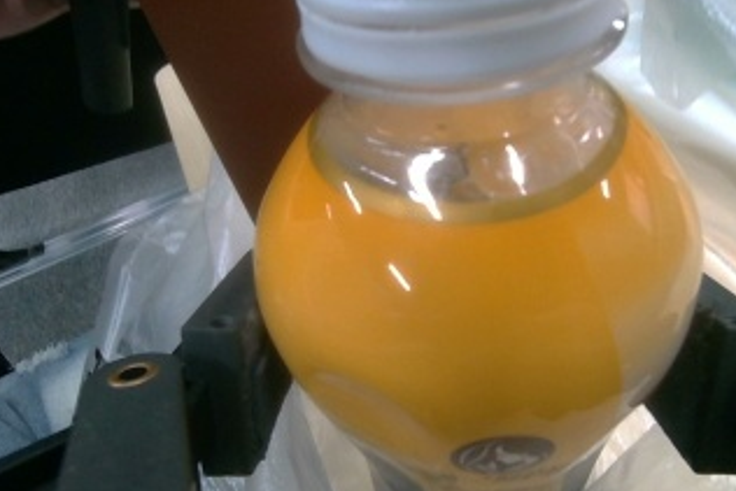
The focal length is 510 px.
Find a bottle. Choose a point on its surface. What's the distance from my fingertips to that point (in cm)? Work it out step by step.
Where the fingertips would meet: pixel (448, 265), depth ≈ 11.2 cm
Bottle: pixel (480, 233), depth ≈ 5.8 cm
Forward = object depth − fingertip depth = 5.8 − 11.2 = -5.4 cm
Right of the fingertips ≈ -0.1 cm
Down from the fingertips ≈ -0.7 cm
Total distance = √(forward² + right² + down²) = √((-5.4)² + (-0.1)² + (-0.7)²) = 5.4 cm
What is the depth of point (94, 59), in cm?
24.6
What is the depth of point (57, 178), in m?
1.462
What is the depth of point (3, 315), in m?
1.173
